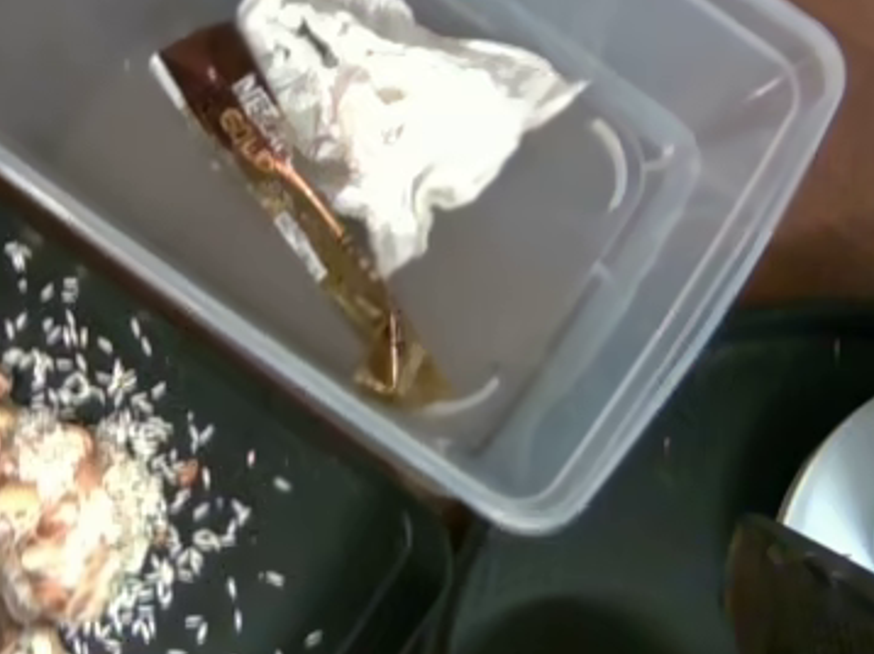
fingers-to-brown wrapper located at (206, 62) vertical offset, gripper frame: 14 millimetres up
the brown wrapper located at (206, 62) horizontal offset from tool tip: 54 millimetres left
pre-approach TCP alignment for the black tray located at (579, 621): 96 millimetres right / 193 millimetres down
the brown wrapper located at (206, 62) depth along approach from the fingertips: 245 millimetres
